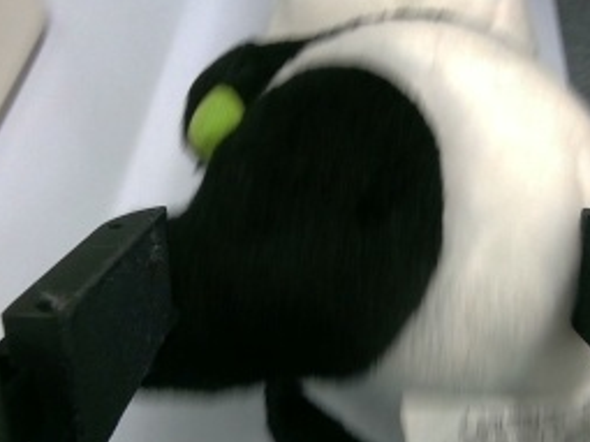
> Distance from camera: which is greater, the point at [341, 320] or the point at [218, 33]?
The point at [218, 33]
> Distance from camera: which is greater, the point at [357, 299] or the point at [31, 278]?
The point at [31, 278]
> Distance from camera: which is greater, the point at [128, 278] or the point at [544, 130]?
The point at [544, 130]
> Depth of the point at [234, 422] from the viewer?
Approx. 0.222 meters
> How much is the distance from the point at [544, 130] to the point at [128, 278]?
Approx. 0.100 meters
